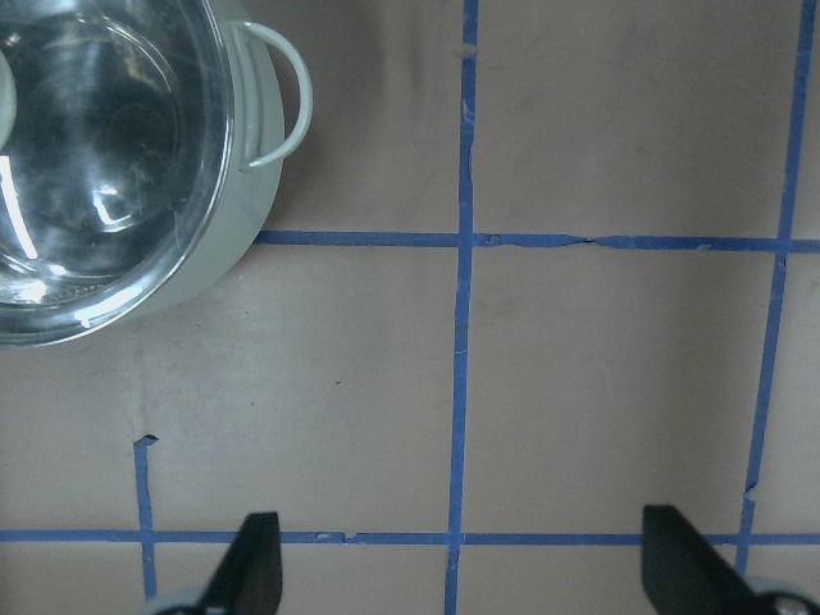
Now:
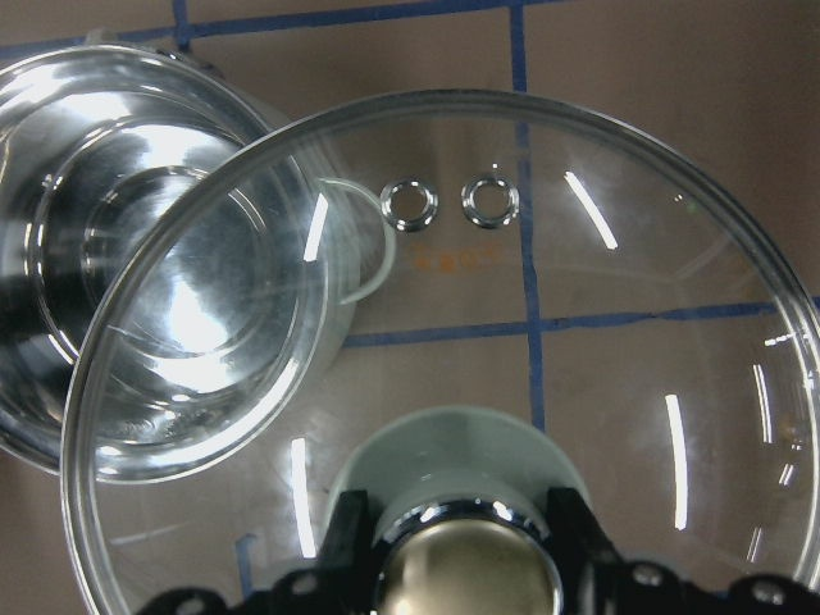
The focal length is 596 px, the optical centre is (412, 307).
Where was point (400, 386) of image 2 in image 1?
[320, 289]
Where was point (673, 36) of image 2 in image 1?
out of view
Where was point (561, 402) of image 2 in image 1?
[487, 324]
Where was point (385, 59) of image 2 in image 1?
out of view
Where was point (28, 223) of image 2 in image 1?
out of view
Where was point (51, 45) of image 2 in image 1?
out of view
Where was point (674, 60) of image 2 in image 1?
out of view
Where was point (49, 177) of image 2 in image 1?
out of view
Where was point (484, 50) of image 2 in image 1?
out of view
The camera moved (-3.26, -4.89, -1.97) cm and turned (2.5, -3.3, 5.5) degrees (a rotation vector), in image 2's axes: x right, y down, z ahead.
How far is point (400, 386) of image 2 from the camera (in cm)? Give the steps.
In image 1: (320, 289)
Lens distortion: small
With the camera's turn undone = (320, 289) rotated by (-2.5, 3.3, -5.5) degrees = (355, 322)
Shift in y = 322 − 386 = -64 px
Pixels from centre = 322 − 307 = 15 px
Depth = (focal length × move down − pixels from centre × move ahead) / shift = (596 × (-4.89) − 15 × (-1.97)) / (-64) = (-2914.44 − (-29.55)) / (-64) = -2884.89 / (-64) = 45.1 cm
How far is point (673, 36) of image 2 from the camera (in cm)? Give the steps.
In image 1: out of view, so can't triangulate
Estimated depth ≈ 42.2 cm
